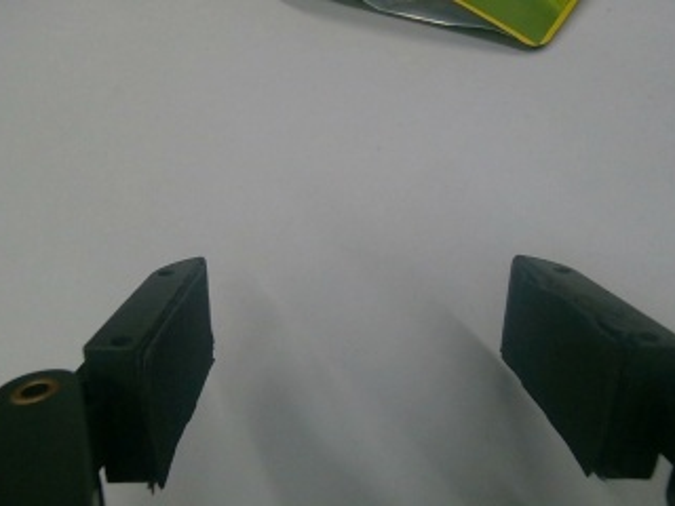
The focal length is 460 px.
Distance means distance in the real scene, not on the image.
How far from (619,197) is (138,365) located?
0.14m

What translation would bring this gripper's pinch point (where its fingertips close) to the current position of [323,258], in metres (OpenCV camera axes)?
(-0.008, -0.005, 0.023)

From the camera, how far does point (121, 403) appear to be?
6.3 cm

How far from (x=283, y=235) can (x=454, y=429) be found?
7.3 centimetres

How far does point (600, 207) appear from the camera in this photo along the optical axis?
5.30 inches

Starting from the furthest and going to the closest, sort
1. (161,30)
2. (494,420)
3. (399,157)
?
(161,30) > (399,157) > (494,420)

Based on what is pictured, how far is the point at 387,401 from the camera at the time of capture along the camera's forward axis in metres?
0.11

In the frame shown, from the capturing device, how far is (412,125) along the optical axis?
0.16 meters

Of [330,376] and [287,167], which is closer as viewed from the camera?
[330,376]

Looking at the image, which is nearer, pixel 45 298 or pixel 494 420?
pixel 494 420

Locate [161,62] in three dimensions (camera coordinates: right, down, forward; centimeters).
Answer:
(-7.9, -8.5, 20.0)

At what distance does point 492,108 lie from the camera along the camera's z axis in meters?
0.16

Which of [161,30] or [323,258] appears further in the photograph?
[161,30]

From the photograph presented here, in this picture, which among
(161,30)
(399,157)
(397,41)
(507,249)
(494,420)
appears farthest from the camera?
(161,30)

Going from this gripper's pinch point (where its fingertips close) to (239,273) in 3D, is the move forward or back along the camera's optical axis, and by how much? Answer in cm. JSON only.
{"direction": "forward", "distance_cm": 2.4}

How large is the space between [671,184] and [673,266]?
0.03 m

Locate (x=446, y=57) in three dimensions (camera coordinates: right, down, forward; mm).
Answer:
(42, -76, 179)

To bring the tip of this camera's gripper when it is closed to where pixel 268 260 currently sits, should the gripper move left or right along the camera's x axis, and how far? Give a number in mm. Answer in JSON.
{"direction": "left", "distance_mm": 25}

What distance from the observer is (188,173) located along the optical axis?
161 millimetres

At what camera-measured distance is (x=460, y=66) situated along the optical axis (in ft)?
0.57

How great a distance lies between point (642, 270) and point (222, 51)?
17.7 centimetres

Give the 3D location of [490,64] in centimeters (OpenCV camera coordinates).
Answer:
(5.7, -7.1, 17.4)

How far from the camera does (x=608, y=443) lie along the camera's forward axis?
0.07 m

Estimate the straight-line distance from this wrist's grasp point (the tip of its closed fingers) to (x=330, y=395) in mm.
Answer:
30

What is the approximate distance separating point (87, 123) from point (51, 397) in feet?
0.52

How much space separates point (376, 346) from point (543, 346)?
1.83 inches

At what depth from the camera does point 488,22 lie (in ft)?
0.58
